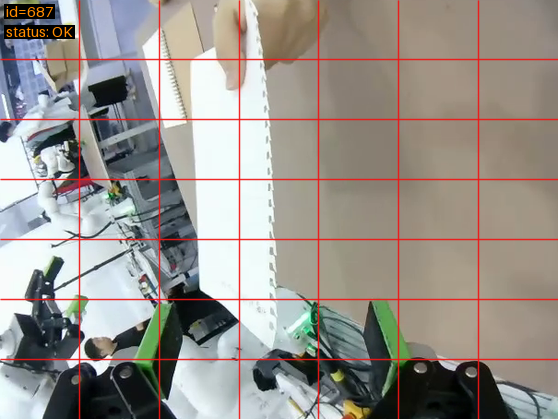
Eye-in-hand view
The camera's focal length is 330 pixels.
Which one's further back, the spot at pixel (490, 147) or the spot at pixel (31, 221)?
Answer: the spot at pixel (31, 221)
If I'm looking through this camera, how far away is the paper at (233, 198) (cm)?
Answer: about 22.7 centimetres
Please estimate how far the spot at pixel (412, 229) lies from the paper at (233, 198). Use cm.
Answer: about 20.5 centimetres
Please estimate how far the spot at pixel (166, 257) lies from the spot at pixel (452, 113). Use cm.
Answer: about 241.0 centimetres
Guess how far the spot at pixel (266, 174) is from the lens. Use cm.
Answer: about 19.0 centimetres
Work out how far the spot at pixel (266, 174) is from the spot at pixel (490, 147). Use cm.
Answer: about 18.8 centimetres
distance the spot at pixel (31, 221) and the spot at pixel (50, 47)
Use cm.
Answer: about 361.5 centimetres
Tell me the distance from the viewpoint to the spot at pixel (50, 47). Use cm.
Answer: about 119.9 centimetres
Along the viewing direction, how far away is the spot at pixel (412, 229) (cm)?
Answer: about 33.4 centimetres
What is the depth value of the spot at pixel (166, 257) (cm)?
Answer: about 240.2 centimetres
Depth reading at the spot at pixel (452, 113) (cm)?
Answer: about 24.9 centimetres
